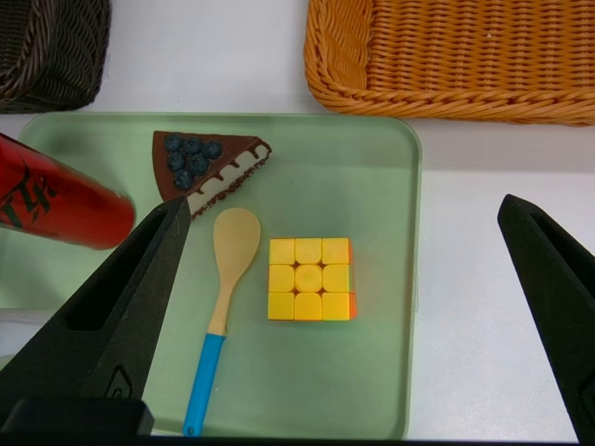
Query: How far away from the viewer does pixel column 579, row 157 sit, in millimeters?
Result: 308 millimeters
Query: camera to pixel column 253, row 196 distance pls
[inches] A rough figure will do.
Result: 14 inches
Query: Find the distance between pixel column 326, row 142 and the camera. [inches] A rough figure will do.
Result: 14 inches
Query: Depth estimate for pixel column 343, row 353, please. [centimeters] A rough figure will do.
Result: 31 centimeters
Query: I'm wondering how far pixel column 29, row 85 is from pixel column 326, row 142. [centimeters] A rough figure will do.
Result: 23 centimeters
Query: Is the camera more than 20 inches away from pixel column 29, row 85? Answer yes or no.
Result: no
